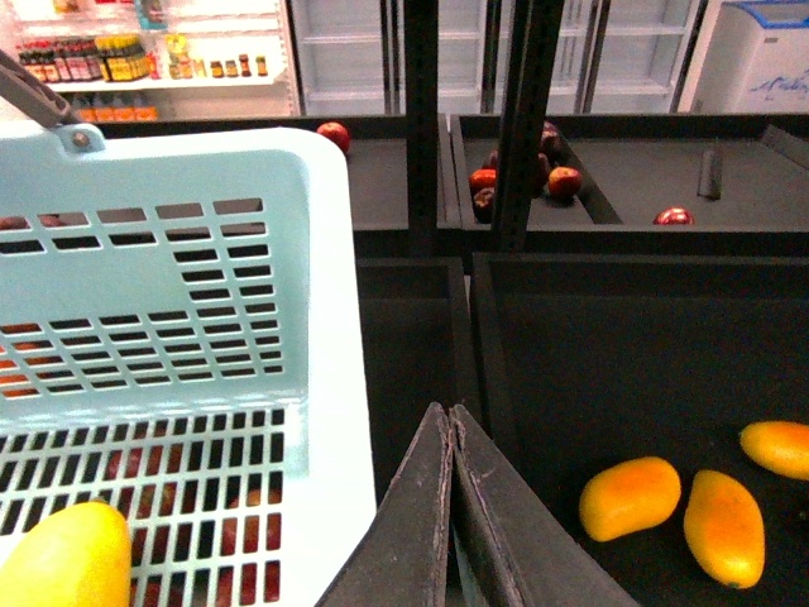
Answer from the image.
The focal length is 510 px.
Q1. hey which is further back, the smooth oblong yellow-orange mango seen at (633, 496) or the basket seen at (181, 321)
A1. Farther: the smooth oblong yellow-orange mango

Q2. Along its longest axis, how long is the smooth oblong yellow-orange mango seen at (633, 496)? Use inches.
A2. It's about 4.3 in long.

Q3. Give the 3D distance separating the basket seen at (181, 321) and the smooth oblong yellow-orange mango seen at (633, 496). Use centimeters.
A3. Roughly 45.1 cm in a straight line.

